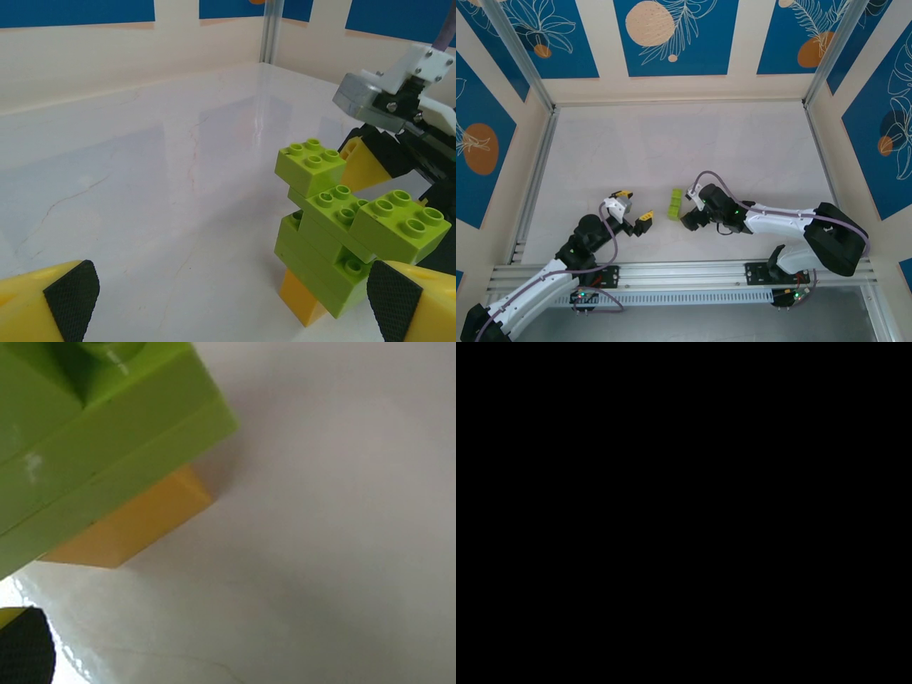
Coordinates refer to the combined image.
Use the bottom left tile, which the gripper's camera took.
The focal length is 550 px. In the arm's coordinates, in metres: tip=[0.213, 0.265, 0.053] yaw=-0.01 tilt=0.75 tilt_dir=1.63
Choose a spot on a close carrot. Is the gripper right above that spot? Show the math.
Close carrot: at (129, 522)
Going straight down, the gripper lands at: (307, 626)
Gap right in the picture ~ -0.038 m
Gap up in the picture ~ 0.023 m
Picture right, in the arm's axes = (cos(yaw), sin(yaw)) = (cos(-0.01), sin(-0.01)) = (1.000, -0.010)
Picture up, in the arm's axes = (-sin(yaw), cos(yaw)) = (0.010, 1.000)
Move = gap right * picture right + gap up * picture up = -0.038 * (1.000, -0.010) + 0.023 * (0.010, 1.000) = (-0.038, 0.023) m
New position = tip + move = (0.213, 0.265) + (-0.038, 0.023) = (0.175, 0.288) m
Length of the move = sqrt((-0.038)**2 + 0.023**2) = 0.044 m
Lined up (within 0.02 m)? 0.044 >= 0.02, so no
